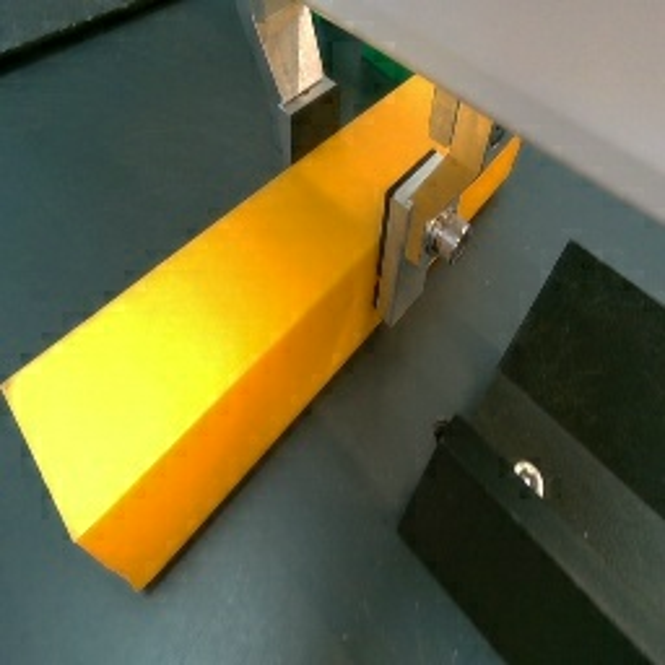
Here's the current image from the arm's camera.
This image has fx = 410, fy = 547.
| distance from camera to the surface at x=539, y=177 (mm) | 208 |
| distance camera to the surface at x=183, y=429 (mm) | 87 |
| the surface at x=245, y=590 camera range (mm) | 114 |
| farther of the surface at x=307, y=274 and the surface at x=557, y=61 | surface at x=307, y=274 |
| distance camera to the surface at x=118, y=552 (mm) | 88 |
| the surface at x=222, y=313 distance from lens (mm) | 102 |
